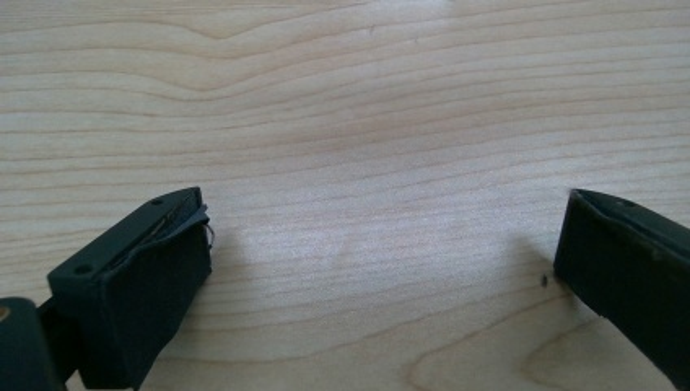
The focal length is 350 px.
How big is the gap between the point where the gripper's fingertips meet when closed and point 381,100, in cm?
3.8

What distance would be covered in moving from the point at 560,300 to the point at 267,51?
127 mm

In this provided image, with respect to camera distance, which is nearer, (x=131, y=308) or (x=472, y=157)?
(x=131, y=308)

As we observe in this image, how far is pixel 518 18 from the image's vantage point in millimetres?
138

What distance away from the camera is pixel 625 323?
0.070 meters

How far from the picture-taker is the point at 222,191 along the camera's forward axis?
0.112m

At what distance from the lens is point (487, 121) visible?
120 mm

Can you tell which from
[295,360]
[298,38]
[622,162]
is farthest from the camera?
[298,38]

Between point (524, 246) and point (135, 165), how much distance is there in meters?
0.125

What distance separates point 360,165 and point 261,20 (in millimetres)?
75

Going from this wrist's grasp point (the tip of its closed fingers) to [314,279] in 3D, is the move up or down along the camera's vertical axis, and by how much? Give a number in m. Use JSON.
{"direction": "down", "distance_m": 0.022}

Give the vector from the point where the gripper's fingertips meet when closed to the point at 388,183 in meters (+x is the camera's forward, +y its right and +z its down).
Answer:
(0.001, 0.004, -0.006)

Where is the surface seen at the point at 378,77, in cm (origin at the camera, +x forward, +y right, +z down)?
(12.8, 1.2, -4.3)

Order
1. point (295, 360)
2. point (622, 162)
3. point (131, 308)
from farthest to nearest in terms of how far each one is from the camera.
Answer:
point (622, 162) > point (295, 360) > point (131, 308)

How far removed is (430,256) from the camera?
0.103m

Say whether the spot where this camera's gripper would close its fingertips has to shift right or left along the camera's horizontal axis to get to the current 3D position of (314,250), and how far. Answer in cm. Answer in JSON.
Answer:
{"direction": "left", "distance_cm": 1.9}

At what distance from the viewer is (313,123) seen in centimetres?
12.1

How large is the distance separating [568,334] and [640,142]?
0.071 meters

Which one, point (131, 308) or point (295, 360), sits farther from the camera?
point (295, 360)

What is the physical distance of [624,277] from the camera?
69 millimetres

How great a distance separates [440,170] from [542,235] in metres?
0.036

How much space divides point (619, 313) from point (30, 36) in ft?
0.683

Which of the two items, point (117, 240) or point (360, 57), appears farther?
point (360, 57)

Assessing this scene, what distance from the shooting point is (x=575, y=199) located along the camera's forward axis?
0.079m

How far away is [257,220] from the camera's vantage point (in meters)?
0.108

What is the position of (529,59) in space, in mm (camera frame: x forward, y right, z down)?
(130, 69, -51)

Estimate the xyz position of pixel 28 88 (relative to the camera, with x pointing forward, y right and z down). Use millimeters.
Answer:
(128, -115, -39)
